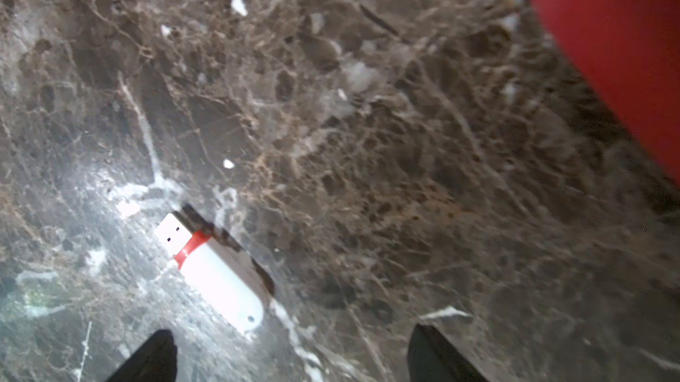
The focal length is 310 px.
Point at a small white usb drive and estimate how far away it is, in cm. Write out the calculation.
Pixel: (229, 286)
Edge pixels: (162, 221), (263, 316)
Apparent size = √((263 - 162)² + (316 - 221)²) = 139 px
Actual size ≈ 5.5 cm
Distance from the camera = focal length · actual size / apparent size = 310 · 5.5 / 139 = 12.3 cm
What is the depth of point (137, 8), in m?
0.12
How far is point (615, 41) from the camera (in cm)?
7.8
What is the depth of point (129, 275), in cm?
14.0
